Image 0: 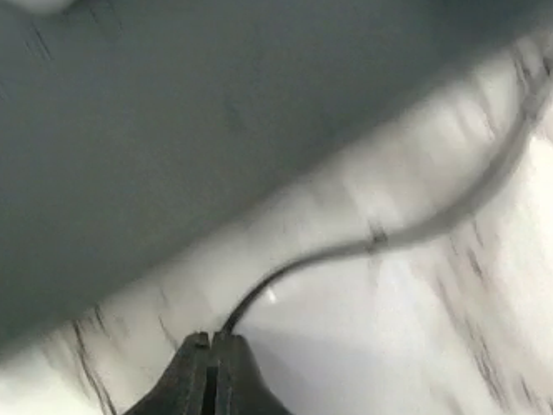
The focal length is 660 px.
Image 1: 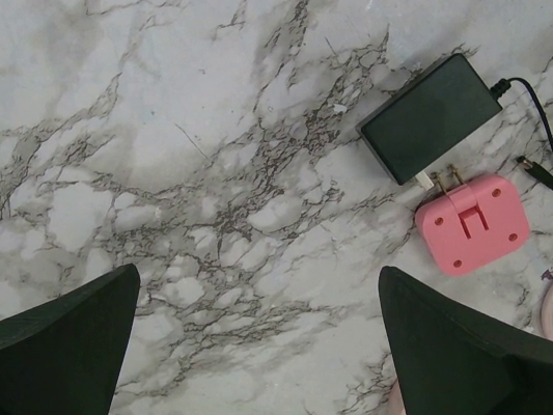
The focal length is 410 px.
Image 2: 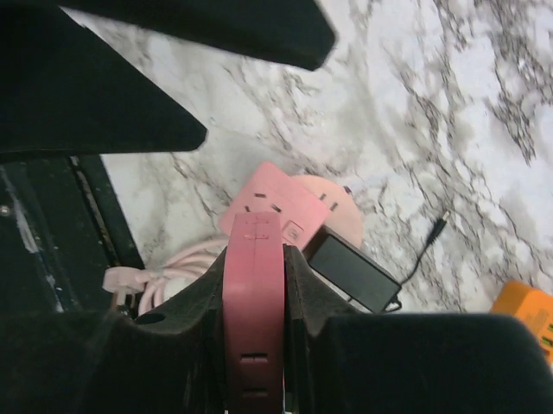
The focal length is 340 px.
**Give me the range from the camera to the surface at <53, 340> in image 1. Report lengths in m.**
0.091 metres

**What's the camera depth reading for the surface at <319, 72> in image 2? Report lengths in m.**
0.314 metres

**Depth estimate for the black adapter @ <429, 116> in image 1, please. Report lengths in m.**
0.241 metres

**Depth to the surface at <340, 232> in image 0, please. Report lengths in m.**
0.142 metres

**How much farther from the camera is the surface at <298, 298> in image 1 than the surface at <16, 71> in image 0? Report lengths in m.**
0.176 metres

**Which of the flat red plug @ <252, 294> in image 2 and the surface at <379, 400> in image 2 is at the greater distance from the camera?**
The flat red plug @ <252, 294> in image 2

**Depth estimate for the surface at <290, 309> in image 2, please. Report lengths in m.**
0.081 metres

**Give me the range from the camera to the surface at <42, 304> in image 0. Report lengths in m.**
0.134 metres

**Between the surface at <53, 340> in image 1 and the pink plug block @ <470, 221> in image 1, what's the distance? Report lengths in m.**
0.253 metres

